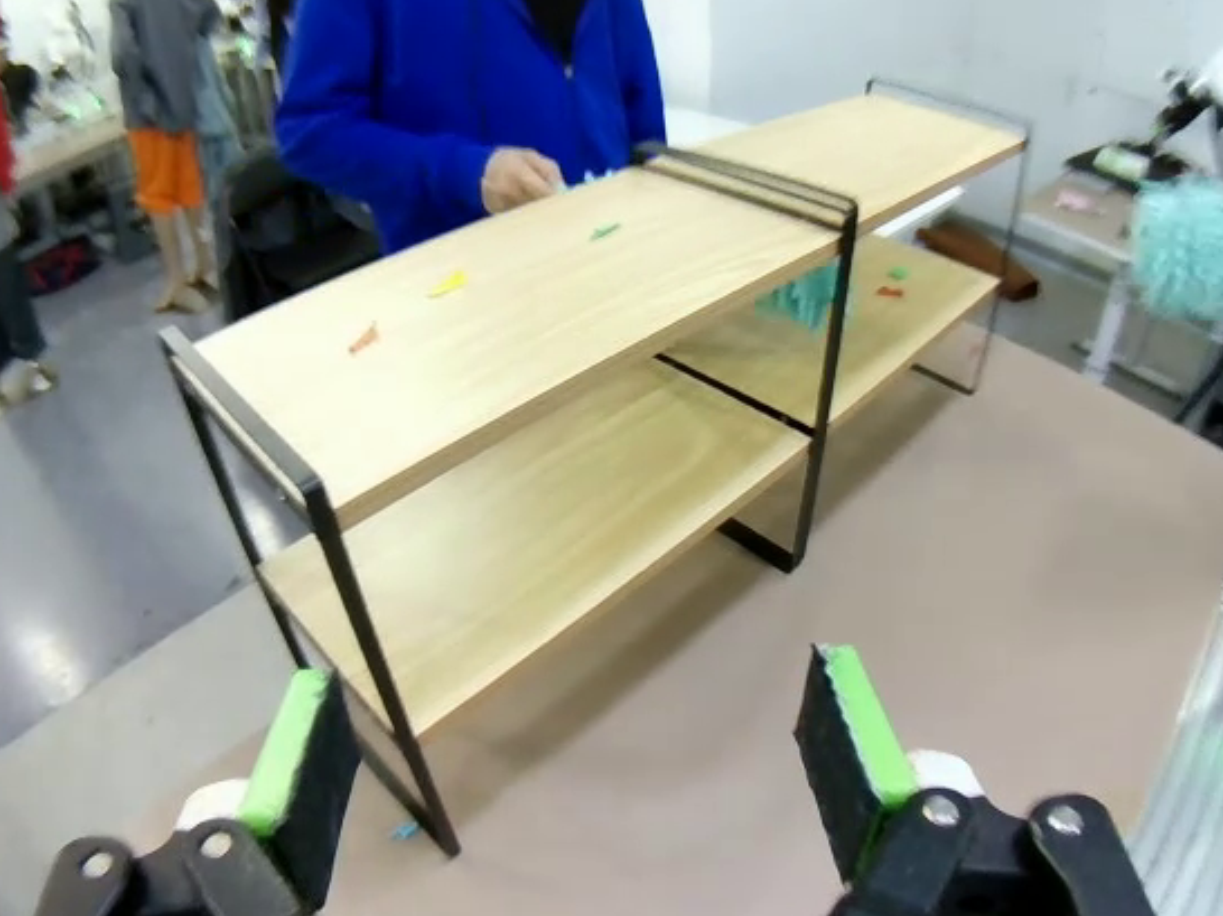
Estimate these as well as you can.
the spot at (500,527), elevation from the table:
16.2 centimeters.
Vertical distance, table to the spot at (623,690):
0.0 centimeters.
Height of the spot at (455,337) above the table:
34.4 centimeters.
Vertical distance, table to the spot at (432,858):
0.0 centimeters.
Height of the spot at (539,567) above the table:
16.1 centimeters.
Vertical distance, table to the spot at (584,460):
16.2 centimeters.
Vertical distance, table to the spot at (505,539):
16.2 centimeters.
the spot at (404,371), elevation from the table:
34.4 centimeters.
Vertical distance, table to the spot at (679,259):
34.4 centimeters.
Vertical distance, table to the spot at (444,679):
16.1 centimeters.
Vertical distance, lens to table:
56.0 centimeters.
